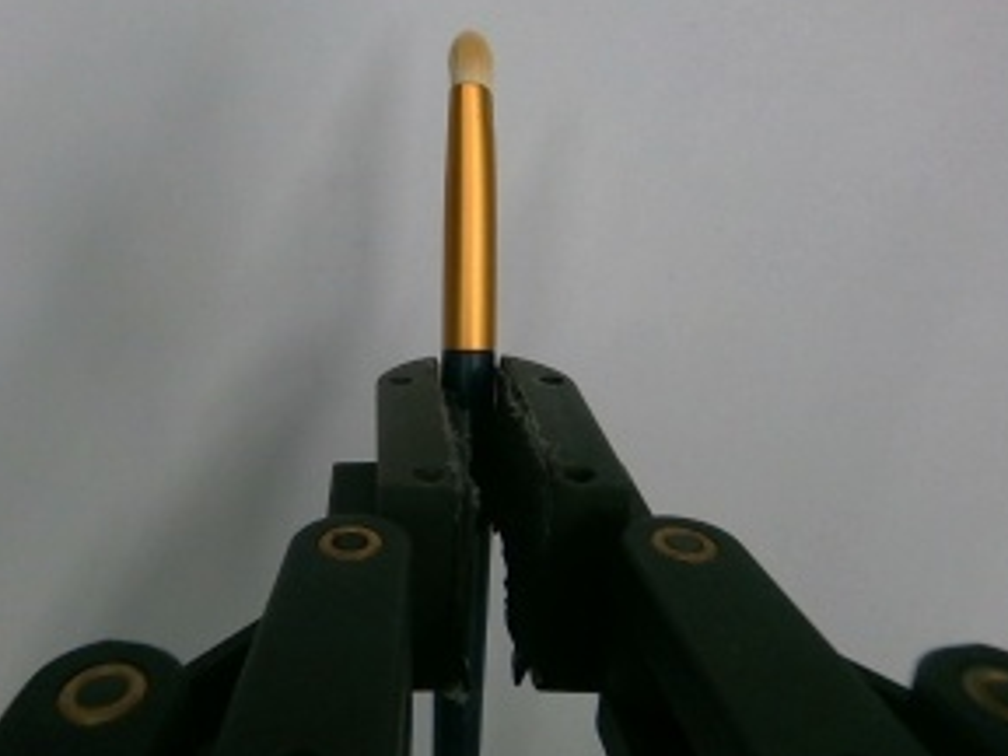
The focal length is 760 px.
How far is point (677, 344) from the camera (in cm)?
15.3
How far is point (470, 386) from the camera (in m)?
0.096
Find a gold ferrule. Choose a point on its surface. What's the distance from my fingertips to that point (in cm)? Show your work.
Where the fingertips would meet: at (467, 425), depth ~ 11.4 cm
Gold ferrule: at (470, 138), depth ~ 9.6 cm
Forward = object depth - fingertip depth = 9.6 - 11.4 = -1.8 cm
Right of the fingertips ~ -0.1 cm
Down from the fingertips ~ -3.7 cm
Straight-line distance = sqrt(forward**2 + right**2 + down**2) = sqrt((-1.8)**2 + (-0.1)**2 + (-3.7)**2) = 4.1 cm
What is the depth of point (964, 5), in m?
0.164
